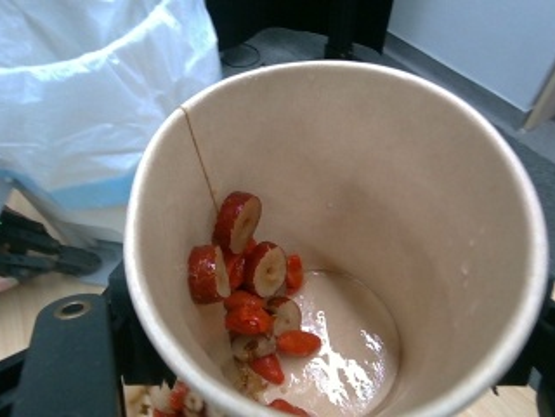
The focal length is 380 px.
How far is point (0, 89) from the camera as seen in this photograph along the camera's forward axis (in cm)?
22.7

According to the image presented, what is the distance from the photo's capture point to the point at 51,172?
10.57 inches

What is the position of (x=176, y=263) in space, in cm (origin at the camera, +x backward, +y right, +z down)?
(-9.1, -2.4, 1.3)

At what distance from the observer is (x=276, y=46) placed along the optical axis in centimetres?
176.2

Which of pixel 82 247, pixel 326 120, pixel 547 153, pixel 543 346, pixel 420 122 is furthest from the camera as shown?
pixel 547 153

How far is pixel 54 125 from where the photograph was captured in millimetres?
243

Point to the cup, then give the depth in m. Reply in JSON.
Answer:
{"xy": [434, 216], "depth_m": 0.106}

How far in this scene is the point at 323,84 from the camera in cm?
10.2

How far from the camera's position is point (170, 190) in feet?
0.290

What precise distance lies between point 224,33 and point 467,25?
989 mm

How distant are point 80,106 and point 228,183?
0.564 ft

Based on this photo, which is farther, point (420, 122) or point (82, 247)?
point (82, 247)

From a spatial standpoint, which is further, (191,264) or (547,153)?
(547,153)

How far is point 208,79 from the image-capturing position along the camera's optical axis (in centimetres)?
30.8

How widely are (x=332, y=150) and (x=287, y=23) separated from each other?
185.6cm

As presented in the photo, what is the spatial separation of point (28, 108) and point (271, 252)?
195 mm

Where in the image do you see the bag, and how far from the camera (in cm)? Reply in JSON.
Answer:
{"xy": [87, 96], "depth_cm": 23.9}

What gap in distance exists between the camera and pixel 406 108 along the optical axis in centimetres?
9.5

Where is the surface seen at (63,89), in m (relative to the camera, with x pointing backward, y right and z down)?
(-0.231, -0.131, -0.073)
